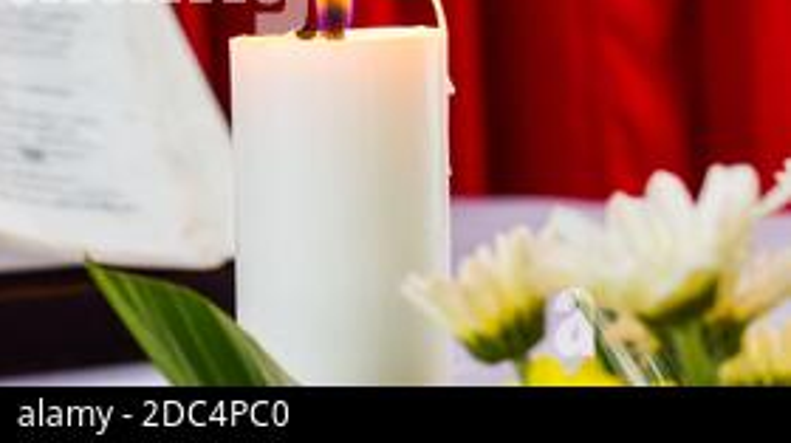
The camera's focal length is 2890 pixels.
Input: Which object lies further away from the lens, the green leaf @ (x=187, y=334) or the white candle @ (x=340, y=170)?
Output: white candle
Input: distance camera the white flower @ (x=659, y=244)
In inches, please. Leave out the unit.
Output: 21
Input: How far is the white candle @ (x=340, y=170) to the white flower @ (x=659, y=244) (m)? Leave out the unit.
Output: 0.16
